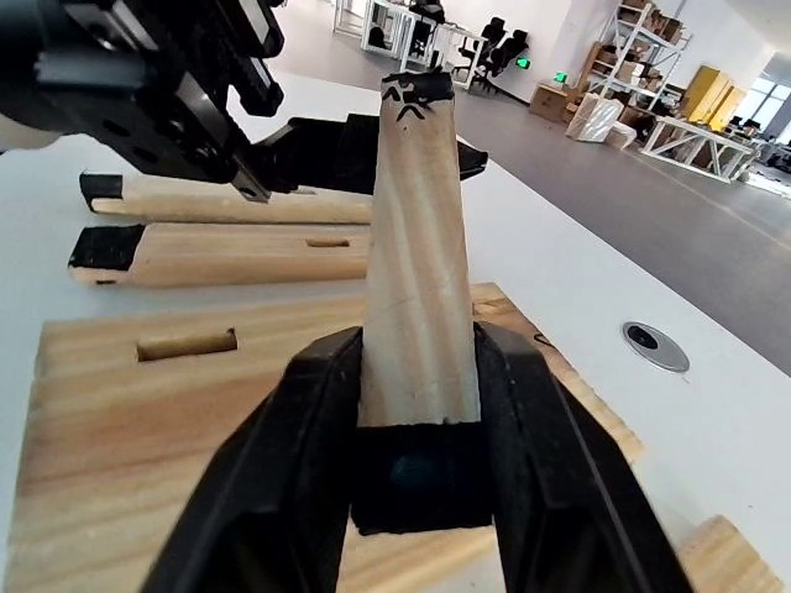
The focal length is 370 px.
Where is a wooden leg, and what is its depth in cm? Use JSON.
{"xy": [418, 345], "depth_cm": 9.2}
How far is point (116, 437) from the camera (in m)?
0.134
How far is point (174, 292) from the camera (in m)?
0.226
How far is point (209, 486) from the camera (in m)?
0.057
